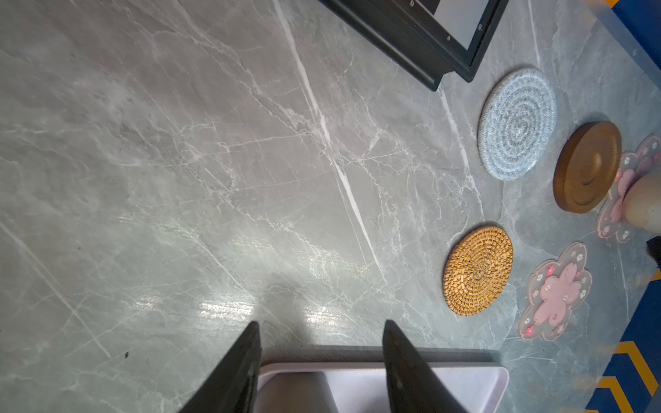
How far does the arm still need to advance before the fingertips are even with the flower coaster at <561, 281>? 19.4 cm
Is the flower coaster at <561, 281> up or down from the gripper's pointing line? Down
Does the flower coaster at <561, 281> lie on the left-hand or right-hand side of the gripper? Right
